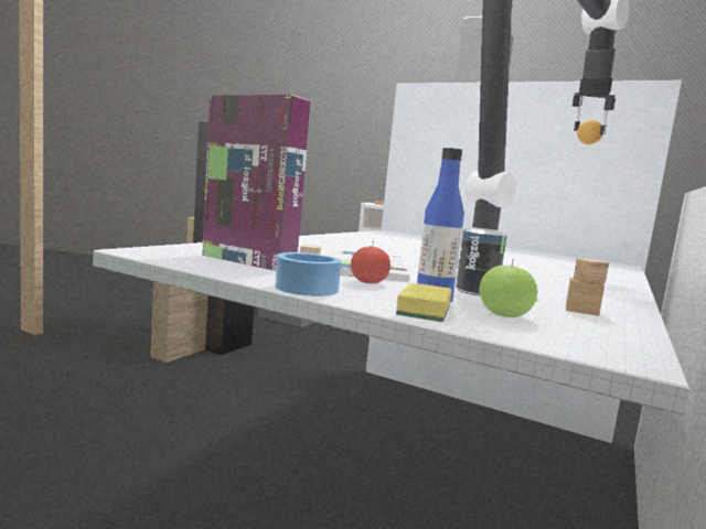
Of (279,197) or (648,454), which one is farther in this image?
(648,454)

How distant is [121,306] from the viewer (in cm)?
269.7

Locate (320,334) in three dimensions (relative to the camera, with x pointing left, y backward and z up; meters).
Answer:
(0.169, -2.556, -0.363)

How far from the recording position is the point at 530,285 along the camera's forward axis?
66.4 cm

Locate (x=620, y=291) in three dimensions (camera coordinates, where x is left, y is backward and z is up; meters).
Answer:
(-0.559, -1.030, -0.056)

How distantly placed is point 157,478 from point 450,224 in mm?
1008

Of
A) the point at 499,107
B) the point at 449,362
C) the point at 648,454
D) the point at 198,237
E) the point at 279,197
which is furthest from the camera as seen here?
the point at 198,237

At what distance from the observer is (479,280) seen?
0.822m

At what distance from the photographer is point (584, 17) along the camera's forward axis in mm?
1115

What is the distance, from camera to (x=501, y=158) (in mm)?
963

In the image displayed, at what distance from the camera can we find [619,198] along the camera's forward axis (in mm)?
1594

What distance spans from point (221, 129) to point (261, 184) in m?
0.141

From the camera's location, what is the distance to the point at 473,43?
213.6 centimetres

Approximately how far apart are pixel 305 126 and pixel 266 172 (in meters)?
0.106

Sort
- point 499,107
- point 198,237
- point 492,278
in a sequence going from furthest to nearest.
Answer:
point 198,237
point 499,107
point 492,278

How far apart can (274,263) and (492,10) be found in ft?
1.983

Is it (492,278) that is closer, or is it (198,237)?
(492,278)

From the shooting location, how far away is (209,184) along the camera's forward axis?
36.89 inches

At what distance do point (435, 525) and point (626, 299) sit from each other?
67.8 centimetres

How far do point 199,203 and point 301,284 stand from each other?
1.539 meters

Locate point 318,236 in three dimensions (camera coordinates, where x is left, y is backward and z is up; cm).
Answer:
(10.7, -152.5, 8.7)

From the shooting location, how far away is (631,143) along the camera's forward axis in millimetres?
1564

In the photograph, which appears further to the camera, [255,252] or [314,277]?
[255,252]
